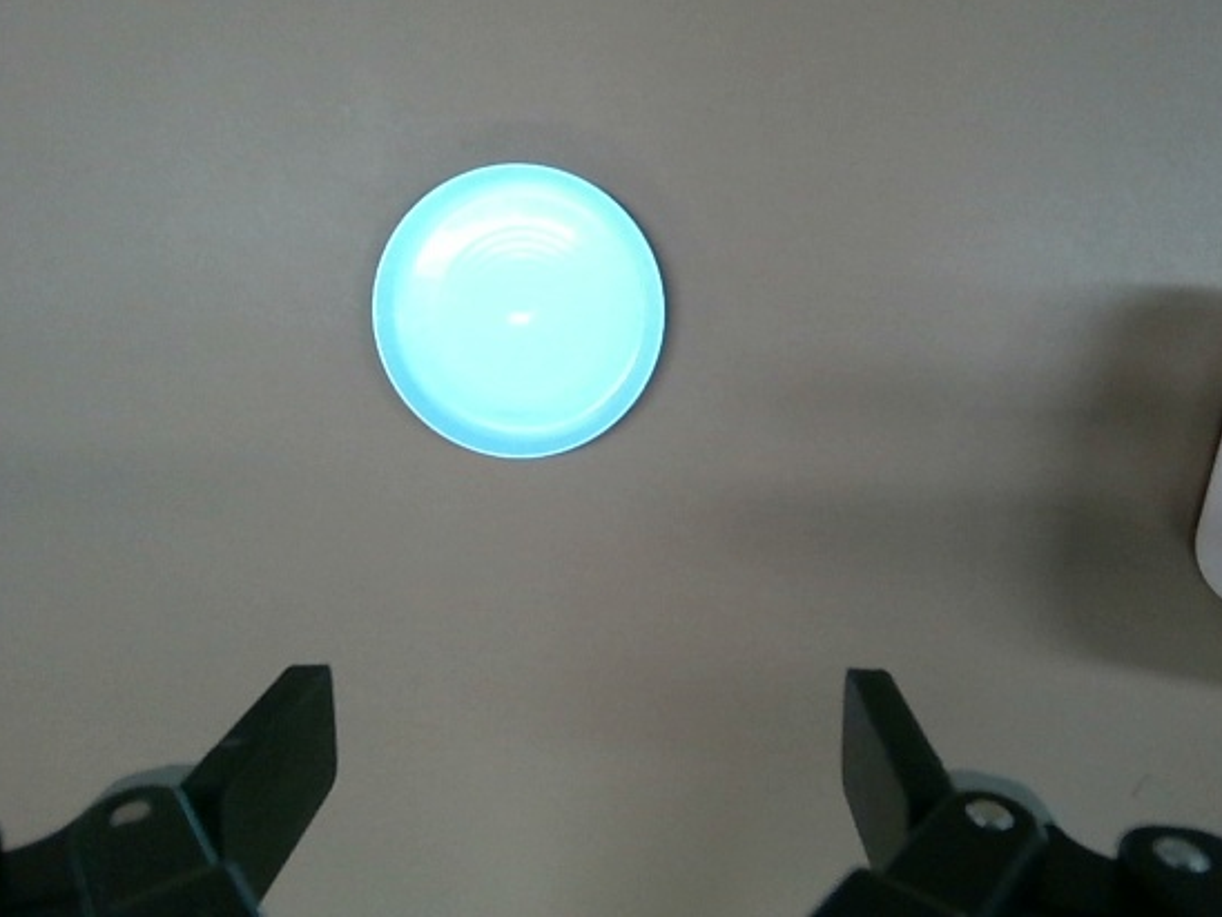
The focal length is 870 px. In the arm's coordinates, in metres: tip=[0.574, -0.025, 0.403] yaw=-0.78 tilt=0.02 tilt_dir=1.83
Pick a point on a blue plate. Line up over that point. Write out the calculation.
Blue plate: pixel (518, 297)
Going straight down, the gripper lands at: (640, 438)
Error right in the picture ≈ -0.077 m
Error up in the picture ≈ 0.093 m
Picture right, in the arm's axes = (cos(yaw), sin(yaw)) = (cos(-0.78), sin(-0.78)) = (0.711, -0.703)
Picture up, in the arm's axes = (-sin(yaw), cos(yaw)) = (0.703, 0.711)
Move = error right × picture right + error up × picture up = -0.077 × (0.711, -0.703) + 0.093 × (0.703, 0.711) = (0.011, 0.120) m
Goal = tip + move = (0.574, -0.025) + (0.011, 0.120) = (0.585, 0.095) m
Length of the move = √(0.011² + 0.120²) = 0.121 m
Lined up before moving (within 0.02 m)? 0.121 ≥ 0.02, so no
